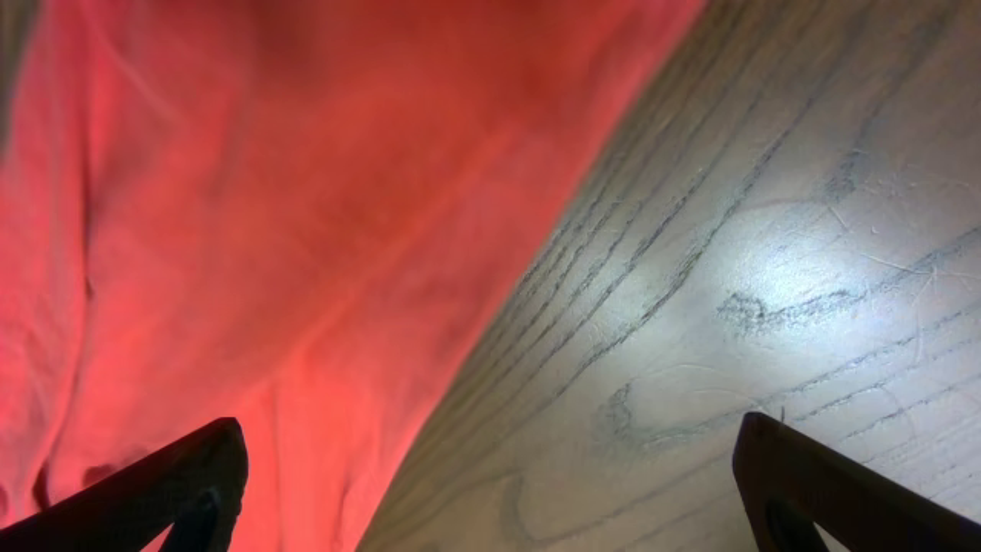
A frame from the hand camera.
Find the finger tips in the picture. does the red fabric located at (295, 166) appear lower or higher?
In the picture, the red fabric located at (295, 166) appears higher than the finger tips.

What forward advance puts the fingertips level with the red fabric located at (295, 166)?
Around 10.7 cm forward.

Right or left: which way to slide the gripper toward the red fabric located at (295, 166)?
Pretty sure it's left.

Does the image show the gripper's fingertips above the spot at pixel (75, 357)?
No.

